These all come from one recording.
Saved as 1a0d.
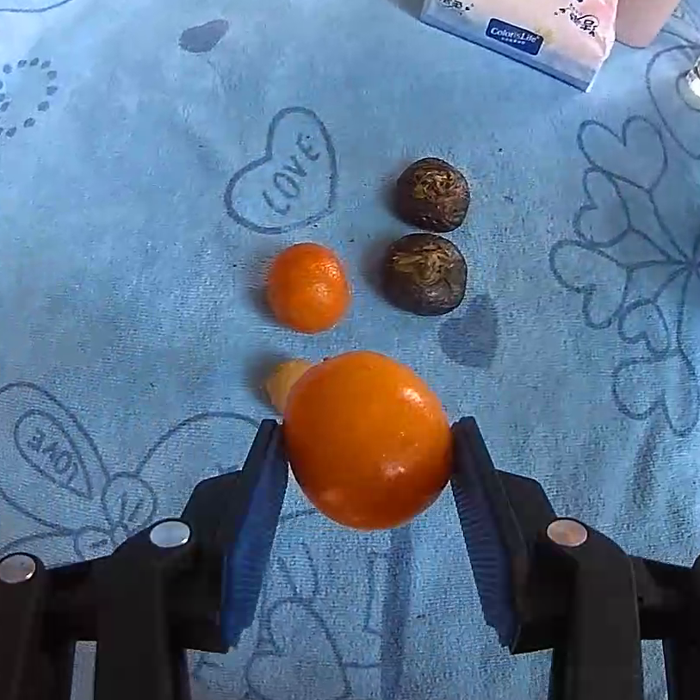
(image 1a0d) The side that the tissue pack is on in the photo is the right.
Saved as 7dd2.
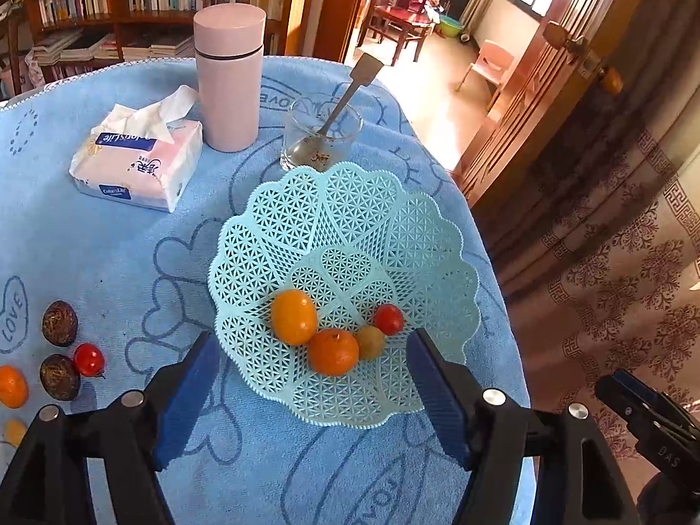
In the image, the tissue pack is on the left.
